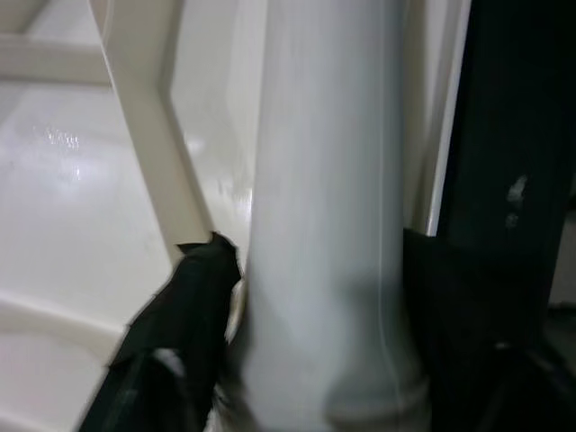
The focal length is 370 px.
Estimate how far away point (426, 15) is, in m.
0.12
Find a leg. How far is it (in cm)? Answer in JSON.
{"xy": [324, 226], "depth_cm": 7.7}
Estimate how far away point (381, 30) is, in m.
0.09
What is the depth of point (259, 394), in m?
0.07
